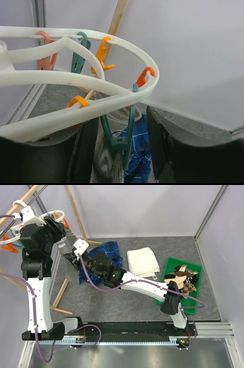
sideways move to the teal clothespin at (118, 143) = Left by 0.4 cm.
